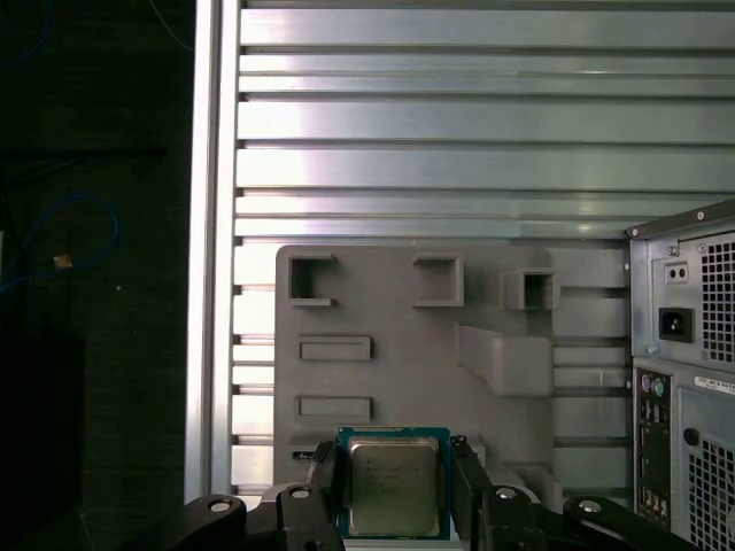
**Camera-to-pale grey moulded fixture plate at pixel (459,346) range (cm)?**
35

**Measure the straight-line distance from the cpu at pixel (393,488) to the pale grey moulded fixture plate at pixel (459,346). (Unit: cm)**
22

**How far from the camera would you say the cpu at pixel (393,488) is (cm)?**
14

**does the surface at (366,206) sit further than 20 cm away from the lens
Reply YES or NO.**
YES

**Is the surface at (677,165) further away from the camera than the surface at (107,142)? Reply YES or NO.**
NO

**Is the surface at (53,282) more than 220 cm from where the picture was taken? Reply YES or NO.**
NO

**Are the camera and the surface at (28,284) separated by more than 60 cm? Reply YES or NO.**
YES

